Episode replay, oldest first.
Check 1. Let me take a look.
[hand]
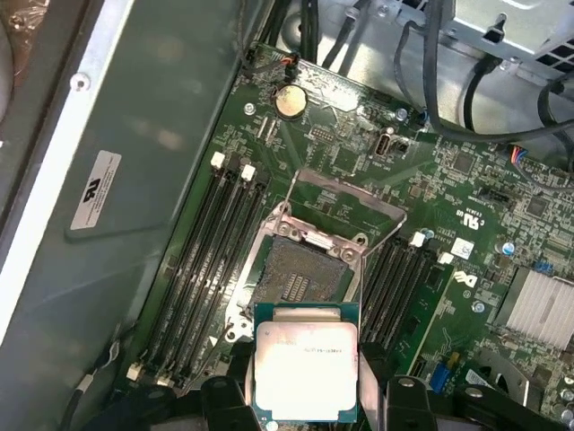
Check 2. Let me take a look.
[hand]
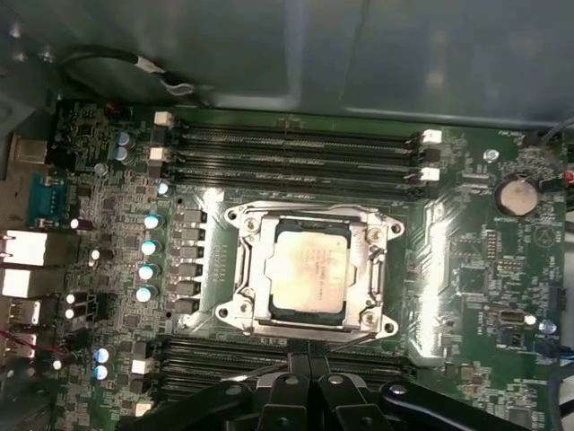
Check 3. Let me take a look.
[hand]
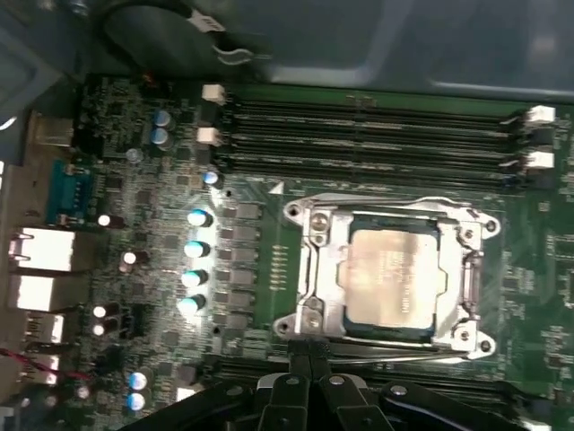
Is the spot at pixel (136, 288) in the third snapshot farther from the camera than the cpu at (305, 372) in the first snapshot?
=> yes
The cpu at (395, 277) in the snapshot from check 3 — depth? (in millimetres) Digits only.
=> 162
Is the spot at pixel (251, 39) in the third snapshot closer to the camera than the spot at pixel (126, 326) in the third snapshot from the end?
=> yes
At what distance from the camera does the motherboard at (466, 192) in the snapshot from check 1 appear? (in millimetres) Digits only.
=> 241
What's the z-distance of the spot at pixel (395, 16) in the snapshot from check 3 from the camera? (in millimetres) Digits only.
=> 126
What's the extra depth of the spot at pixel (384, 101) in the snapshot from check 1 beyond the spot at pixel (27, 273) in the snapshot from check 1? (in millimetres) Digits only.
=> 141
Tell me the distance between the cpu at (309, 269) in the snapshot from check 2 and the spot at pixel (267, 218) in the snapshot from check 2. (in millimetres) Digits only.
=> 37
